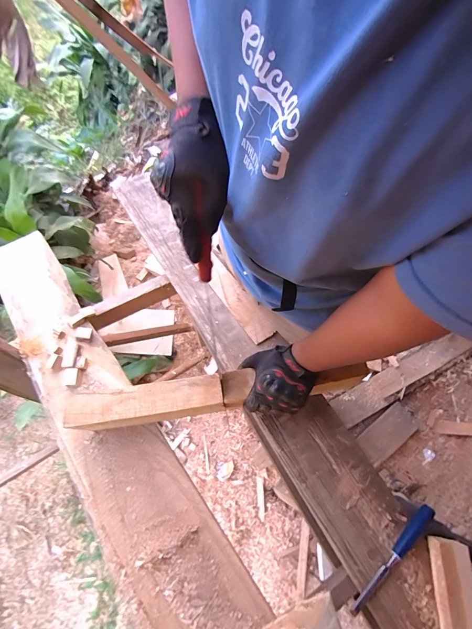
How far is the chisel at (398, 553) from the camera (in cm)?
53.5
